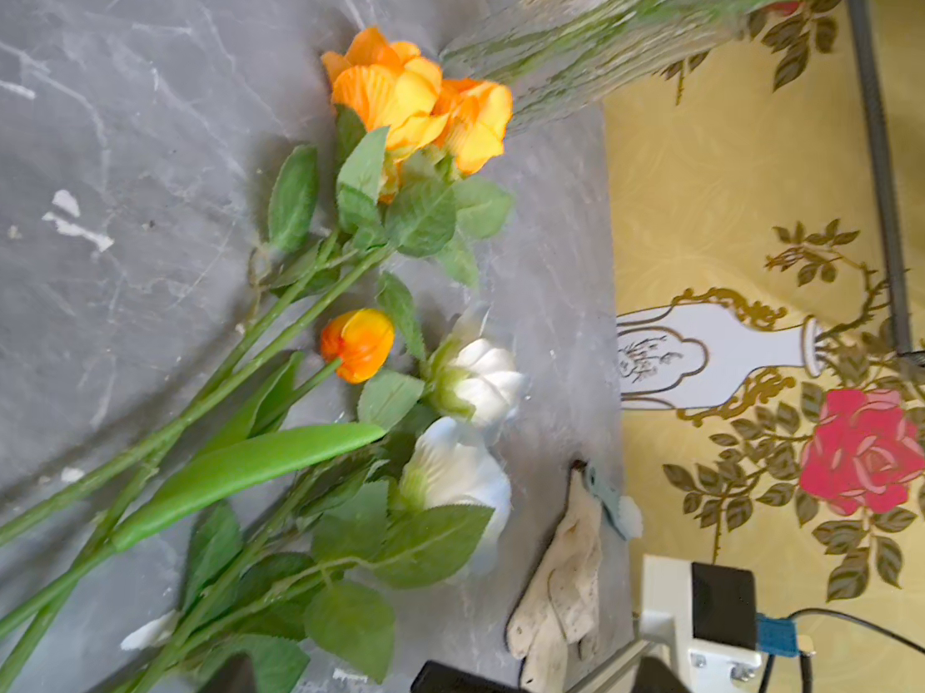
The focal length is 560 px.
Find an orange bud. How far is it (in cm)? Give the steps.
Pixel: (356, 339)
Opposite edges: (338, 317), (381, 367)
Size in pixels = sqrt((381 - 338)^2 + (367 - 317)^2) = 66 px
True size: about 3.3 cm
Distance from the camera = focal length * true size / size in pixels = 560 * 3.3 / 66 = 28.0 cm
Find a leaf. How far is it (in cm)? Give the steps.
Pixel: (434, 540)
Opposite edges: (376, 562), (485, 530)
Size in pixels = sqrt((485 - 376)^2 + (562 - 530)^2) = 114 px
True size: about 5.5 cm
Distance from the camera = focal length * true size / size in pixels = 560 * 5.5 / 114 = 27.0 cm
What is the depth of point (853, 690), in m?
0.578
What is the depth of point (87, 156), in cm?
21.6
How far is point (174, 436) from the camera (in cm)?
22.3
